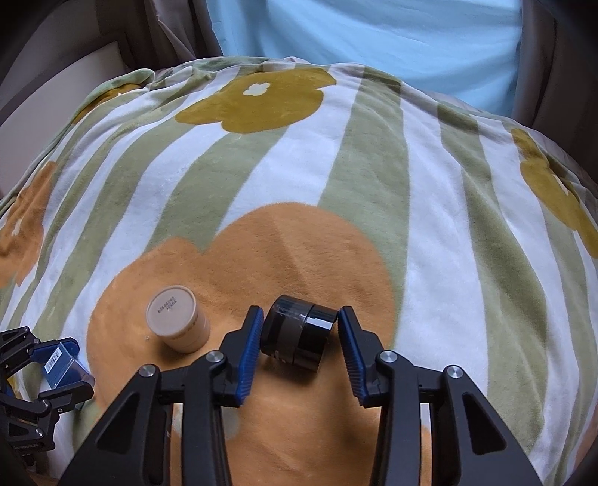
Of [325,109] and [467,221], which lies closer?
[467,221]

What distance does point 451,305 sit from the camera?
135 millimetres

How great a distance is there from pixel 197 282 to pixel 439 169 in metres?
0.270

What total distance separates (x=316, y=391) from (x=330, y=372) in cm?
1.5

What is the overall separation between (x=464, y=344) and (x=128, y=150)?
424mm

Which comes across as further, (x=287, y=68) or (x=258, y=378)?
(x=287, y=68)

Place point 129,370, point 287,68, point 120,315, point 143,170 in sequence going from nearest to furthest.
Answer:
1. point 129,370
2. point 120,315
3. point 143,170
4. point 287,68

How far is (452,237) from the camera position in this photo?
6.57 inches

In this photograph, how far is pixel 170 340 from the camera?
0.108 meters

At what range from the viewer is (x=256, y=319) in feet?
0.343

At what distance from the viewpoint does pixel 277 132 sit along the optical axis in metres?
0.236

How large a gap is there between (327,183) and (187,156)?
0.527 feet

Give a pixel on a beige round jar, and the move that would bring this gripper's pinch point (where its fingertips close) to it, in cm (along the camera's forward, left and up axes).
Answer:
[175, 321], offset (-2.0, 6.9, -0.1)

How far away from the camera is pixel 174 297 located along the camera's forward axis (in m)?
0.117

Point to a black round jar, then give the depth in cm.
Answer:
[299,336], 10.9 cm

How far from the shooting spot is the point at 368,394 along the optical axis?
64 millimetres

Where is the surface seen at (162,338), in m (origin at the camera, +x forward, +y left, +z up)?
(0.106, 0.077, -0.048)

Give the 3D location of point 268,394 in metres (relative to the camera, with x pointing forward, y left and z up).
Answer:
(0.114, 0.017, -0.081)

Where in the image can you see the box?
(62,365)

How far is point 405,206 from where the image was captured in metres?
0.184
